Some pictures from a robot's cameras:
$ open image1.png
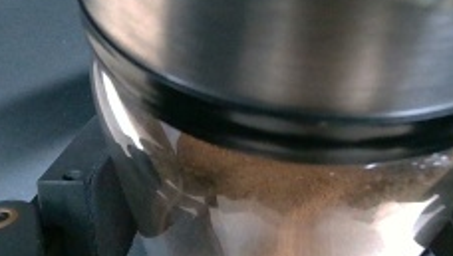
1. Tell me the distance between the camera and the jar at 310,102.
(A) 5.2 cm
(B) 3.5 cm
(A)
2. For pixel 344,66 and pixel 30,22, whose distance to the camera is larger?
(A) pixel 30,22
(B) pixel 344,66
(A)
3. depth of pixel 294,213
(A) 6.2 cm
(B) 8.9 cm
(A)
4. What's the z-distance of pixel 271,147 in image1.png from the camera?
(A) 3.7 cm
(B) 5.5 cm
(B)
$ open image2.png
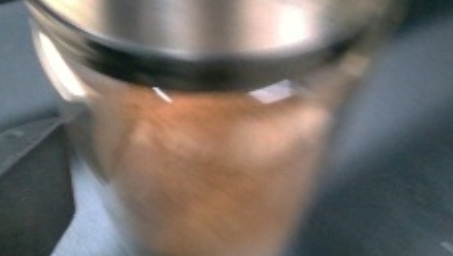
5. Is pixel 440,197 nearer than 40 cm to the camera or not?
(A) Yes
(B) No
(A)
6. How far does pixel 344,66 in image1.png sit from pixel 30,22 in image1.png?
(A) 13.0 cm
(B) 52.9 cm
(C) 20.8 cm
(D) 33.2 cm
(C)
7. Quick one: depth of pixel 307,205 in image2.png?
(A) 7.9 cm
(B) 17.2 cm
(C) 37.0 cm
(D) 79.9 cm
(B)
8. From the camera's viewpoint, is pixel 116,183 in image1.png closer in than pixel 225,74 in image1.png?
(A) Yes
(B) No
(B)
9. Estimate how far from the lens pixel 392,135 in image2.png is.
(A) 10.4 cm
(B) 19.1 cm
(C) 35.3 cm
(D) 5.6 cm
(B)
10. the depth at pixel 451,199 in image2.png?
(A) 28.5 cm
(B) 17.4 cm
(B)
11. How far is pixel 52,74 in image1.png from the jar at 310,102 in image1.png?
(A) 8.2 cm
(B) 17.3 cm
(B)
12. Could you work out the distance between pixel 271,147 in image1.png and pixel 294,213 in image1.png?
1.3 cm
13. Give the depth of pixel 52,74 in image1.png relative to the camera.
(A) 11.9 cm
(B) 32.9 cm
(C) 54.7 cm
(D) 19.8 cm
(D)
